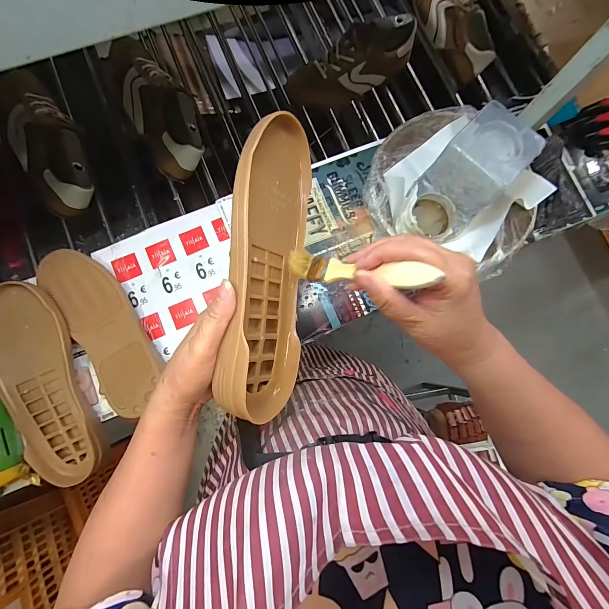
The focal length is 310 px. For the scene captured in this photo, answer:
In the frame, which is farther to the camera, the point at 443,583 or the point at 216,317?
the point at 216,317

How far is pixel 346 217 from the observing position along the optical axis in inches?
20.94

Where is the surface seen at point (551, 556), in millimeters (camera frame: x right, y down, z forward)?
(128, 130, 158)

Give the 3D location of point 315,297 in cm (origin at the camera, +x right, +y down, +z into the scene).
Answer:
(1.9, -1.1, 50.0)

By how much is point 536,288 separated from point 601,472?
4.111 feet

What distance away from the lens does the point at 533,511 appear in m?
0.181

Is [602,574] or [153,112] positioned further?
[153,112]

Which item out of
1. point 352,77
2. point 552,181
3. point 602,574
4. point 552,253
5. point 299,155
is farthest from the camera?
point 552,253

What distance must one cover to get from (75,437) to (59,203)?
0.386 metres

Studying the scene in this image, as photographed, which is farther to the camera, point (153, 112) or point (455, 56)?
point (455, 56)

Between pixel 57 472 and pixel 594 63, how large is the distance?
34.82 inches

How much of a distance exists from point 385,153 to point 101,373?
549 millimetres

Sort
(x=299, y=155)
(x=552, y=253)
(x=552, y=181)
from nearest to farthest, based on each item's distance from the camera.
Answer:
(x=299, y=155) < (x=552, y=181) < (x=552, y=253)

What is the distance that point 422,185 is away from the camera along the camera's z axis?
19.34 inches

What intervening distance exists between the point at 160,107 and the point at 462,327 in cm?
57.6

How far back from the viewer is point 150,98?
20.68 inches

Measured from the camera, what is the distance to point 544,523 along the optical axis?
0.174 m

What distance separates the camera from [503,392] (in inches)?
10.07

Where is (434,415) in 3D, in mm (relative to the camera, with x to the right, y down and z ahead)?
(296, 253, 702)

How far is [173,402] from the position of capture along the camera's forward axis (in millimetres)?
263

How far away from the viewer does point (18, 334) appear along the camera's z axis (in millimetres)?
448

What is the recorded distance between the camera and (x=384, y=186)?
19.18 inches

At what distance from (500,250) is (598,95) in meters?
0.471
